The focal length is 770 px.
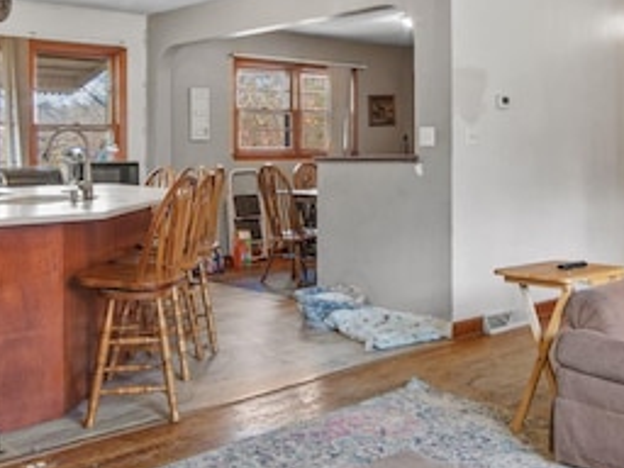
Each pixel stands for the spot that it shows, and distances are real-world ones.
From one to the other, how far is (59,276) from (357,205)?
8.06ft

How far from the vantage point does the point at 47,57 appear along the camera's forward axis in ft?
21.8

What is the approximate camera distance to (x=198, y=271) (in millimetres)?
4580

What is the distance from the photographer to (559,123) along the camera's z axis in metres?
5.39

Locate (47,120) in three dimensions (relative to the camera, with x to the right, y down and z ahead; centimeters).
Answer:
(-229, -100, 671)

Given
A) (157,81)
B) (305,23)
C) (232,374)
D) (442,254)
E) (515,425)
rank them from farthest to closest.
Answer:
(157,81) > (305,23) > (442,254) > (232,374) > (515,425)

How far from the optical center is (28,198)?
4132 mm

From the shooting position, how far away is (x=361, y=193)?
17.5 feet

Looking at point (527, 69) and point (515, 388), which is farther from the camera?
point (527, 69)

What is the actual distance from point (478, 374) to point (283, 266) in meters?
3.91

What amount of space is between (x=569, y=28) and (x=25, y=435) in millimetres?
4364

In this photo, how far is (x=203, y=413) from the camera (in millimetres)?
3447

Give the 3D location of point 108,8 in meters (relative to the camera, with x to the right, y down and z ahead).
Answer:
(-1.81, -2.03, 6.80)

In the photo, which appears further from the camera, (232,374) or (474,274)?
(474,274)

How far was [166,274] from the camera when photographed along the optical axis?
341 centimetres

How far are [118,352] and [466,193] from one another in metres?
2.28

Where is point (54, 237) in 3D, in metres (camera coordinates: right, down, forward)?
(-1.09, 0.00, 3.35)

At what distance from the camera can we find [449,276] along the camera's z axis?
4.72 meters

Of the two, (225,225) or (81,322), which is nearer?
(81,322)

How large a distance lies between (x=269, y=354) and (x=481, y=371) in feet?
3.80

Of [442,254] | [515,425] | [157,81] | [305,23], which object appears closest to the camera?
[515,425]

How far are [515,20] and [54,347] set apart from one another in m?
3.47

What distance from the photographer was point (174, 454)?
3028 mm
